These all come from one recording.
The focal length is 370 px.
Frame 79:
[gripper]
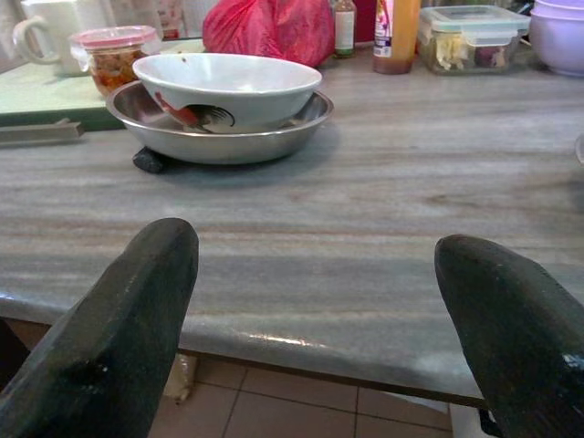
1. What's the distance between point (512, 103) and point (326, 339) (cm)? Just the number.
34.6
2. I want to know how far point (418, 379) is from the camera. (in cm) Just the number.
14.8
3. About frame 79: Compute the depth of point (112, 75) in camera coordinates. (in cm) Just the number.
36.3
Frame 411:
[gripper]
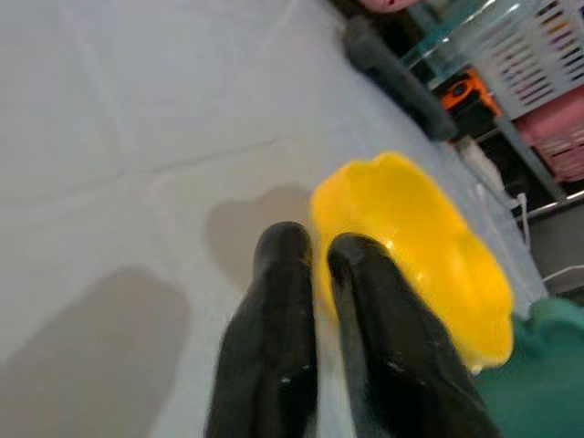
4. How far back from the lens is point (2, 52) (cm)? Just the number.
12.8
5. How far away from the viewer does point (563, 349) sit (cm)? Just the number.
20.5
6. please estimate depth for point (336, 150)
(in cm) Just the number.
28.0
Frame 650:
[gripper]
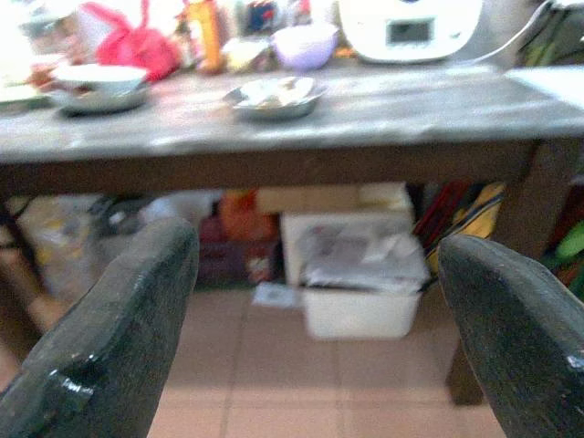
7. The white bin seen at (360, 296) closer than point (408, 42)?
no
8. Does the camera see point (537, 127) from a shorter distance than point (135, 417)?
no
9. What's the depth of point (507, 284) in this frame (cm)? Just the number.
7.2
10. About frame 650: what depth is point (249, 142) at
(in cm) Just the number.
49.7
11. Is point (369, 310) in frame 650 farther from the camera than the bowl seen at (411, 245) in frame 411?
yes
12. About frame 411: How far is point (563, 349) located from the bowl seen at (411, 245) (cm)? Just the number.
9.9
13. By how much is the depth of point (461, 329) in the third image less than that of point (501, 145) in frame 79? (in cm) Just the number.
20.8
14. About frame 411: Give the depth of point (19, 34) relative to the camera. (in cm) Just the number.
13.7
